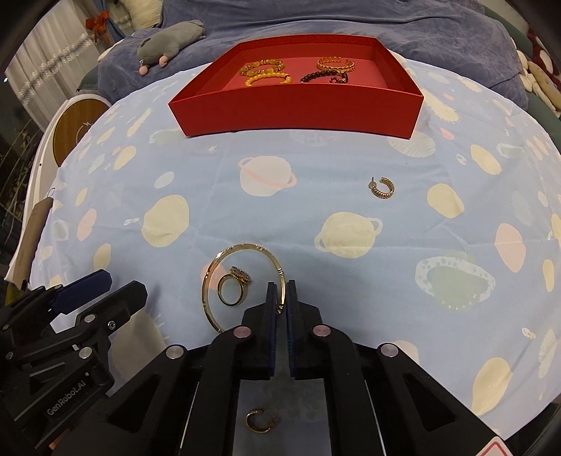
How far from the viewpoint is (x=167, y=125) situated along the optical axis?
24.0 cm

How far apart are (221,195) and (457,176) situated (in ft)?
0.670

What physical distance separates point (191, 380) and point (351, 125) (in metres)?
0.209

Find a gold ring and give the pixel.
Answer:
(232,286)

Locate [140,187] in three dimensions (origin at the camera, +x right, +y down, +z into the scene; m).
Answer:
(-0.150, -0.052, 0.192)

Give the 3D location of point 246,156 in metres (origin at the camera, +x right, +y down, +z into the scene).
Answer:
(-0.031, -0.069, 0.179)

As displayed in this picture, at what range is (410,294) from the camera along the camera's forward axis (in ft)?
0.362

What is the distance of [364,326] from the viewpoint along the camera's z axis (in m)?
0.108

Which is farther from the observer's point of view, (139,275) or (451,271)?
(139,275)

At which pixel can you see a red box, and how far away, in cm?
[299, 108], 16.5 cm

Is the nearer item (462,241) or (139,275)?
(462,241)

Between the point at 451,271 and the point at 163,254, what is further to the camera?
the point at 163,254

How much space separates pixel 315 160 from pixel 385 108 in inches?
3.09

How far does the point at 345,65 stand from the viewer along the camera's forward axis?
0.250 metres

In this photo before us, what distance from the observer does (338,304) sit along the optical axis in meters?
0.116

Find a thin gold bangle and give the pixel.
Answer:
(210, 280)

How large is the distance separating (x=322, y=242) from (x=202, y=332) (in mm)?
95

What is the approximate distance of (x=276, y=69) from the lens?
26.2cm

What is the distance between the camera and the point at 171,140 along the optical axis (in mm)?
219

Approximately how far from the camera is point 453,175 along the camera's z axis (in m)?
0.140
